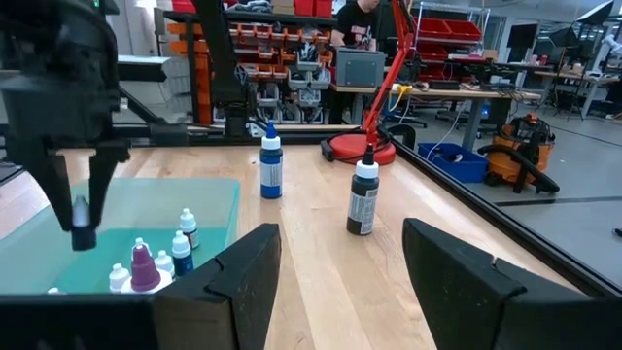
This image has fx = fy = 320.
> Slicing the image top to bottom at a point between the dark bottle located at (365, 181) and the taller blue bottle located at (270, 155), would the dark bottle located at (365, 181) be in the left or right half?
Right
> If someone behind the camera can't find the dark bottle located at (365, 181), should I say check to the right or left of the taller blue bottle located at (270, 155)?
Right
